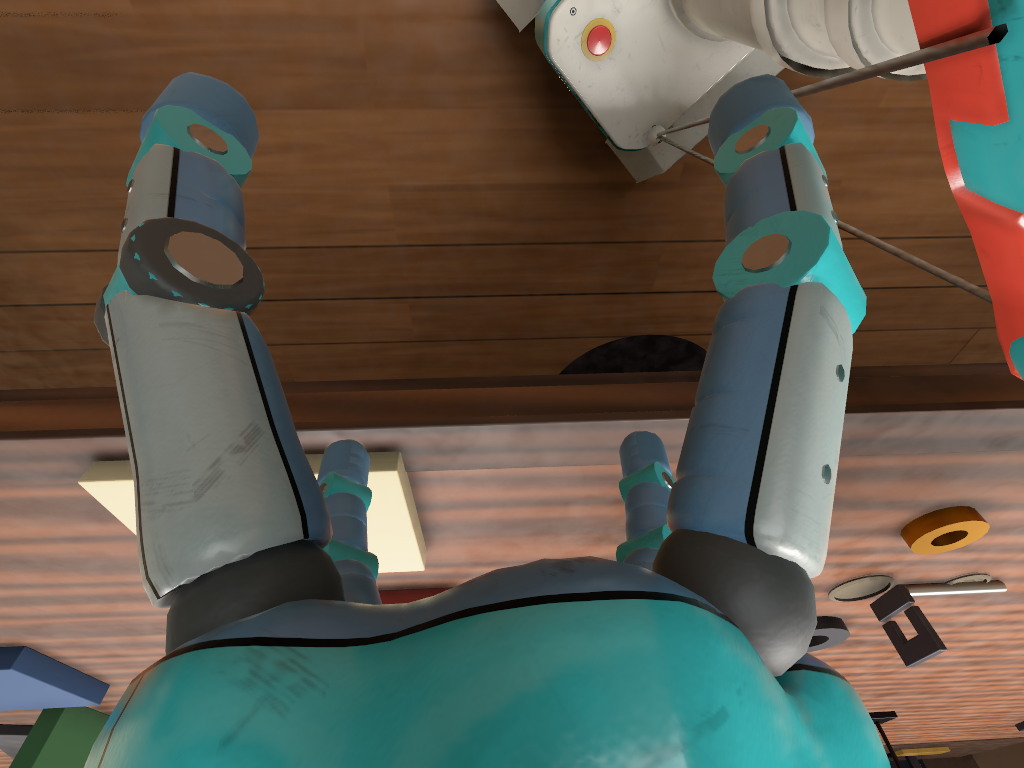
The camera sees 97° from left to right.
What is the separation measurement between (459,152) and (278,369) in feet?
2.621

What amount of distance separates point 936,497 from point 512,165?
0.872m

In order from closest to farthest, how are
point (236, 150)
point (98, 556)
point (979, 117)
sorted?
1. point (236, 150)
2. point (979, 117)
3. point (98, 556)

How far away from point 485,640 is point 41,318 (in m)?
1.643

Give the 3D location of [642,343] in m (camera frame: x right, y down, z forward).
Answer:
(0.351, -0.109, 1.220)

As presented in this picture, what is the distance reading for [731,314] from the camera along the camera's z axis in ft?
0.193

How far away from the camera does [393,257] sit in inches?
42.57

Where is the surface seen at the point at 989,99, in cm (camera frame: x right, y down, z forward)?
(19.5, -11.6, 18.5)

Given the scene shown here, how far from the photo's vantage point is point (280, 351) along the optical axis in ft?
4.120

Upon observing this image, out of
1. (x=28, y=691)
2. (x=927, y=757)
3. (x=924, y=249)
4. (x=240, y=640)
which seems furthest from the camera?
(x=927, y=757)

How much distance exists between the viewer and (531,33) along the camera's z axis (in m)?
0.803

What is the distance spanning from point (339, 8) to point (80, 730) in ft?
4.522

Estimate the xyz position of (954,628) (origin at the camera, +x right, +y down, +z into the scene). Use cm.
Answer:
(76.5, 42.3, 78.4)

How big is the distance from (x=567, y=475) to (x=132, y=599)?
1.850 ft

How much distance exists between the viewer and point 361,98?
2.816 ft

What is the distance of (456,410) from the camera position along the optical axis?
0.401 meters

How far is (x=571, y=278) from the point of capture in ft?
3.749

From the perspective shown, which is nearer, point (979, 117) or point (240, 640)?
point (240, 640)

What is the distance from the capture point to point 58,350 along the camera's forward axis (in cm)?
121.8

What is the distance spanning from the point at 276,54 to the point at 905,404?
105.2cm

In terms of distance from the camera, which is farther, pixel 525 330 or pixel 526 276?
pixel 525 330

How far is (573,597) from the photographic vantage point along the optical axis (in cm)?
3.3

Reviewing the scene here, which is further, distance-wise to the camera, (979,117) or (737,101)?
(979,117)
